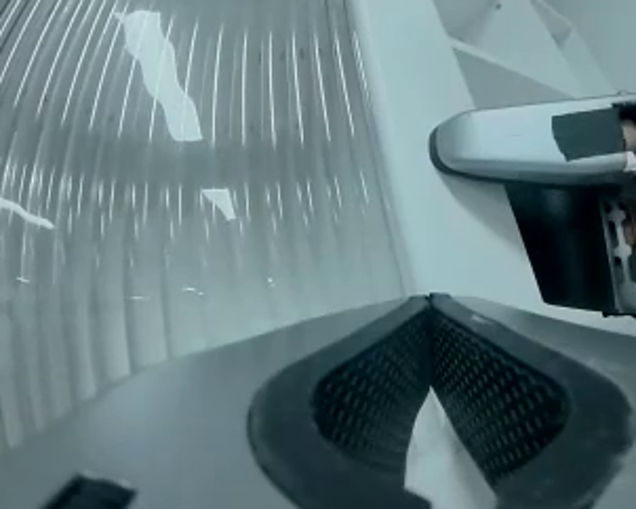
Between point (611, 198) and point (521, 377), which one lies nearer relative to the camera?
point (521, 377)

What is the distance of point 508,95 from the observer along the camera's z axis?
318 mm

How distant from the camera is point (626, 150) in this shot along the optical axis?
0.075 meters

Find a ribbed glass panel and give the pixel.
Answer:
[144, 179]

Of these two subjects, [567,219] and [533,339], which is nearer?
[533,339]

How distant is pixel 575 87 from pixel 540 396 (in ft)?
1.771

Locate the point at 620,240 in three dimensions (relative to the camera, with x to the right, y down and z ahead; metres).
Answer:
(0.144, 0.005, 0.114)

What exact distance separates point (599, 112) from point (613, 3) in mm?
1175

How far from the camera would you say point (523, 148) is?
0.298ft

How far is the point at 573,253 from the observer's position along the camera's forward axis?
5.04 inches

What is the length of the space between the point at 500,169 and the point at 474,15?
0.637m

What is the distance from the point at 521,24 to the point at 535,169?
0.571 meters

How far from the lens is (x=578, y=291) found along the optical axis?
5.11 inches

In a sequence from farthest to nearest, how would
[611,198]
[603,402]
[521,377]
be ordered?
[611,198] > [521,377] > [603,402]

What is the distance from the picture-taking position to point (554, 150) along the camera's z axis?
8.5 cm

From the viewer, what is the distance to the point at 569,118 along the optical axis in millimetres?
81

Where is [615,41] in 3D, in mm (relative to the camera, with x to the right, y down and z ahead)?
(919, -626, 545)

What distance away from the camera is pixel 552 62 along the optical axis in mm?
362
